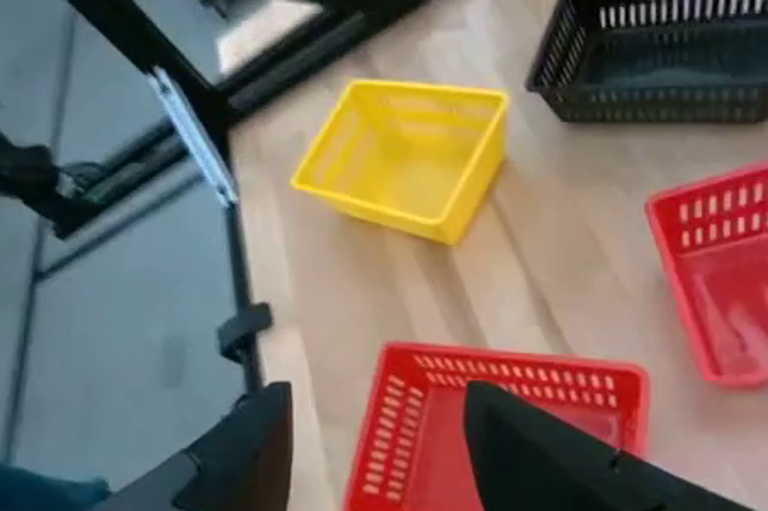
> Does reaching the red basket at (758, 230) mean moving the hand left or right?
Right.
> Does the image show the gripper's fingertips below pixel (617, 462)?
No.
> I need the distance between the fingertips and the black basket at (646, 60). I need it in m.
About 0.417 m.
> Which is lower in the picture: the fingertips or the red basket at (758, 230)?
The fingertips.
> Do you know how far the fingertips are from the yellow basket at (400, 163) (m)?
About 0.404 m.
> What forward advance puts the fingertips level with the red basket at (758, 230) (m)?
About 0.215 m.
